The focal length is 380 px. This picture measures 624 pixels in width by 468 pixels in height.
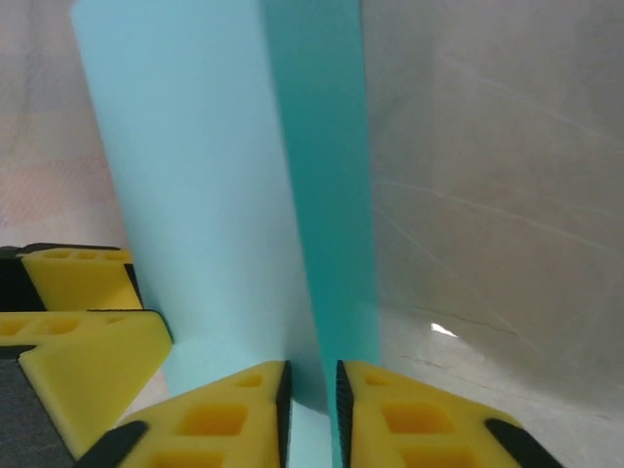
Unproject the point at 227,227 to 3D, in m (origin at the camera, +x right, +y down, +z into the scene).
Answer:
(-0.019, -0.002, 0.091)

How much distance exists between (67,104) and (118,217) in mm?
60

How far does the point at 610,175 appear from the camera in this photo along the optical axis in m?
0.066

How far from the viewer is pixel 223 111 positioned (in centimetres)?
7.8

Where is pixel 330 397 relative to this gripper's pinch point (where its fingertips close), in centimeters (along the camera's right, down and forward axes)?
(0.4, 0.3, -0.2)

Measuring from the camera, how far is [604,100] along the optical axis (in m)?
0.063

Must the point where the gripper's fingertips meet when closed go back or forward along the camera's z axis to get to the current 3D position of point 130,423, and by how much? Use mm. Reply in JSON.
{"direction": "back", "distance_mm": 30}

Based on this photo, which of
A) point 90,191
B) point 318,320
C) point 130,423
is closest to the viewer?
point 130,423

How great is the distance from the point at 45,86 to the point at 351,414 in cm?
22.0

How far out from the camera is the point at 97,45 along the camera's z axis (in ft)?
0.330

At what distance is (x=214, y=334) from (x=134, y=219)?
0.147 feet

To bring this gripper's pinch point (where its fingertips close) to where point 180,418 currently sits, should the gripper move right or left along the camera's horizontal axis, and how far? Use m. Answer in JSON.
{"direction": "left", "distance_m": 0.023}

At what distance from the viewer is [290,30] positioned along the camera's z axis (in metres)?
0.070

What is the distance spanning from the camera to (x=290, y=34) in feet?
0.231

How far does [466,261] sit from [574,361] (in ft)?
0.097

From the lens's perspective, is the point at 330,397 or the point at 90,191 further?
the point at 90,191

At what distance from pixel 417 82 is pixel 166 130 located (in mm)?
60

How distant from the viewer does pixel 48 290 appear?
15.6 centimetres

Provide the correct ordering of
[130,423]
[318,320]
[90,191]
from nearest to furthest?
[130,423] → [318,320] → [90,191]

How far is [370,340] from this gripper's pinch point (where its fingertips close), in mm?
21

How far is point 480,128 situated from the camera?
7.6 cm

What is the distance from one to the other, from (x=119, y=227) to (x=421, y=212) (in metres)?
0.163

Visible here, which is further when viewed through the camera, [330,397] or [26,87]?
[26,87]

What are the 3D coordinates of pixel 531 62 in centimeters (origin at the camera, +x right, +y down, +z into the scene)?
(4.0, -3.1, 6.8)

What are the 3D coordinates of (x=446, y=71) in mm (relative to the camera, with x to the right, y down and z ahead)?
(28, -33, 77)

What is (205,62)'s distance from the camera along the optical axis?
77 mm

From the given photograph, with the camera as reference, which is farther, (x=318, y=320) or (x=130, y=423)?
(x=318, y=320)
